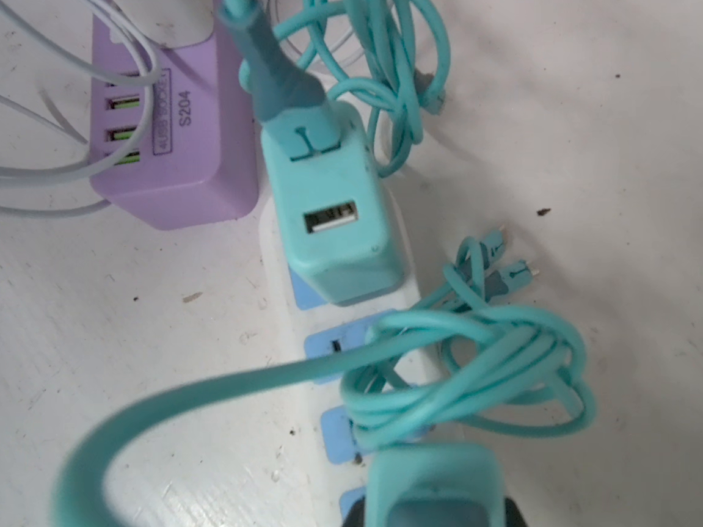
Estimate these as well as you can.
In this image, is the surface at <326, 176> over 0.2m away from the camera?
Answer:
no
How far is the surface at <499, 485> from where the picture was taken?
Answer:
Close to 0.065m.
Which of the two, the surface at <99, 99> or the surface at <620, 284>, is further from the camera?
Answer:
I think the surface at <99, 99>.
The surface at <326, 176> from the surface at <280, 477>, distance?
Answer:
Looks like 0.107m.
